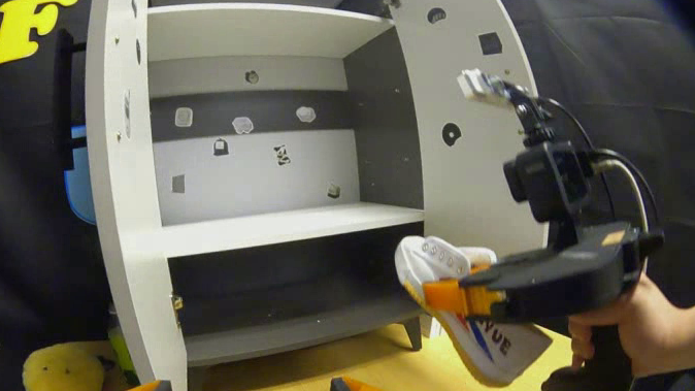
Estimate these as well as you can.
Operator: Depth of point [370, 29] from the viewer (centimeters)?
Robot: approximately 63.7 cm
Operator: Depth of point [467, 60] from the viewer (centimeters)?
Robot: approximately 45.5 cm
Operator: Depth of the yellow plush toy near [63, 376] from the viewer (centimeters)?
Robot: approximately 30.4 cm
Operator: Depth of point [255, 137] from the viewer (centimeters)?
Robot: approximately 72.9 cm
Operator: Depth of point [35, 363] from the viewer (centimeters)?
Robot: approximately 28.6 cm
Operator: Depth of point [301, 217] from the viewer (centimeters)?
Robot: approximately 63.0 cm
